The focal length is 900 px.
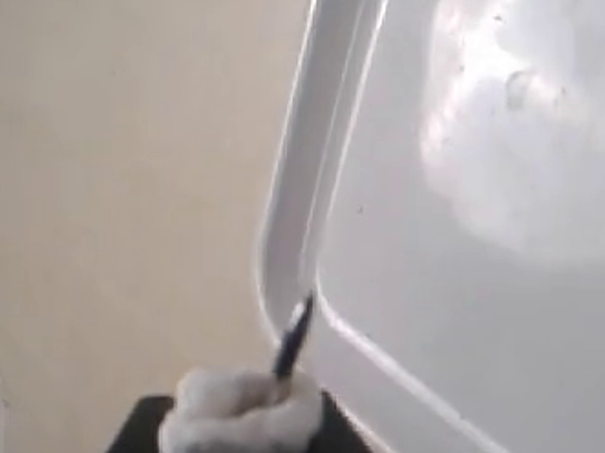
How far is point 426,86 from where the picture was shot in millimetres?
220

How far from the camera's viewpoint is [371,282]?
0.24 metres

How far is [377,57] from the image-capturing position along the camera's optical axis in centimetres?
23.3

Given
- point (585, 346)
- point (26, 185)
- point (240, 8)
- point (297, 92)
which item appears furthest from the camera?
point (26, 185)

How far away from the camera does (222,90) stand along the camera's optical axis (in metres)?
0.29

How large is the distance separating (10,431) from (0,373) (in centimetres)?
3.0

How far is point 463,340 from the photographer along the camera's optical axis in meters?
0.21

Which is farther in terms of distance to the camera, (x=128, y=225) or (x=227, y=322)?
(x=128, y=225)

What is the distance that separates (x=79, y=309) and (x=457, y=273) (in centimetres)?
21.2

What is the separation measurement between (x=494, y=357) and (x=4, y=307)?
311mm

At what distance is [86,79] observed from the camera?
367 millimetres

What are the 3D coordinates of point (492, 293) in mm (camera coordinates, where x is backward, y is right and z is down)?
(-207, 42, 15)

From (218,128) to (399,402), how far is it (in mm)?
112

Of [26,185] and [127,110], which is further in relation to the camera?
[26,185]

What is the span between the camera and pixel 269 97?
27.1cm

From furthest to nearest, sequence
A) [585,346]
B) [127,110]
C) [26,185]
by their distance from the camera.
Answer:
[26,185] > [127,110] > [585,346]

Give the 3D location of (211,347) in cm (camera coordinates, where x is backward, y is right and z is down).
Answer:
(-29.9, -3.0, 4.1)

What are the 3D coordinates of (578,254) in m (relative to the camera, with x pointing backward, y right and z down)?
(-0.190, 0.056, 0.006)

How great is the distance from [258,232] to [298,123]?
4.1 cm

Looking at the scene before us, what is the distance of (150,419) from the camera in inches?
4.18

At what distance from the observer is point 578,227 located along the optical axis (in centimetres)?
19.0

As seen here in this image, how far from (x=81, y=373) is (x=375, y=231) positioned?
193 millimetres
